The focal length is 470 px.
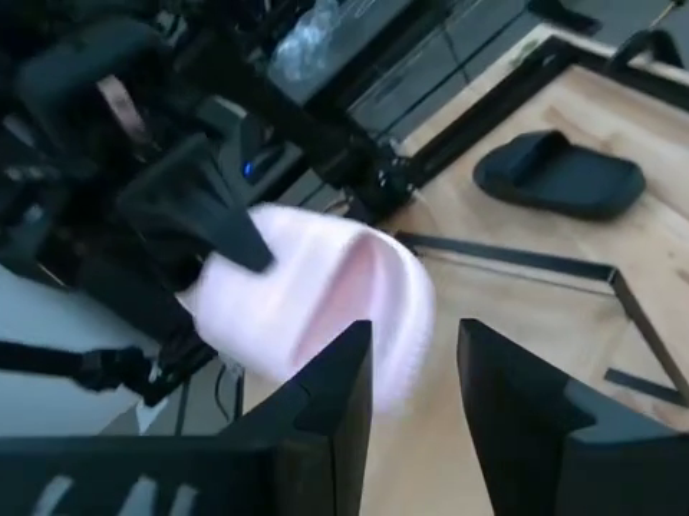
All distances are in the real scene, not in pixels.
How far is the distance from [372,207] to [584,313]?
1.726ft

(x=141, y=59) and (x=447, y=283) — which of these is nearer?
(x=141, y=59)

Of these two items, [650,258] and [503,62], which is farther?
[503,62]

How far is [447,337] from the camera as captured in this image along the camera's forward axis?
1.165ft

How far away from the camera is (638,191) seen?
466 mm

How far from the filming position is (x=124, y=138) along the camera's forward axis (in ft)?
0.741

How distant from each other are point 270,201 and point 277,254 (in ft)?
3.200

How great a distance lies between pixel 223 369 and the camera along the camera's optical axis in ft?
2.935

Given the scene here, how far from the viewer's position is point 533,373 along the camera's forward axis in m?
0.074

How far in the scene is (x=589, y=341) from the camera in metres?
0.268

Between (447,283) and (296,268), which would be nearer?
(296,268)

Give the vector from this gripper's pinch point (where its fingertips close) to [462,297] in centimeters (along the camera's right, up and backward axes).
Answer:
(7.7, -1.3, -25.6)

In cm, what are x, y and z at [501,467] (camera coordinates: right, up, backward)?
(2.7, -3.6, -7.7)

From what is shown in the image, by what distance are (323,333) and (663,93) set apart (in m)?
0.548

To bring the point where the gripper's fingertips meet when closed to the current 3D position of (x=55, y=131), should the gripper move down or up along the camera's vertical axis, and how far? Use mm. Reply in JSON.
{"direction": "up", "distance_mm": 72}

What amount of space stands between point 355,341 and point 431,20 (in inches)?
46.21

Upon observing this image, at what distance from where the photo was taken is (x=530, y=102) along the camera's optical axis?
28.59 inches

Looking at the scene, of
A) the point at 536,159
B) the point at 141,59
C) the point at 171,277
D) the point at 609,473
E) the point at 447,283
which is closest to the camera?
the point at 609,473

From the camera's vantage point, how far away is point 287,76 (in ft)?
4.081

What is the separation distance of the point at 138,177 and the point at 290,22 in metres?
1.355

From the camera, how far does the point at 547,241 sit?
533 mm

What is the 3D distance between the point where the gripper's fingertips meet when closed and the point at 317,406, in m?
0.048

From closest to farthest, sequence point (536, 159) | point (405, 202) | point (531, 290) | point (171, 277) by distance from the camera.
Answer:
point (171, 277), point (531, 290), point (536, 159), point (405, 202)

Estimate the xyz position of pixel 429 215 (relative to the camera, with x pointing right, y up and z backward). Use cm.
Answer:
(13.7, 6.7, -73.0)

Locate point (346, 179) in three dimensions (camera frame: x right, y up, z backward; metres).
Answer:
(0.005, 0.125, -0.749)

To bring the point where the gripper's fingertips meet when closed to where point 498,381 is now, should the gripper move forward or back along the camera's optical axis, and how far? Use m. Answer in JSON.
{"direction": "back", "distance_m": 0.031}

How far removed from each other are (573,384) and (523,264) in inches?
10.40
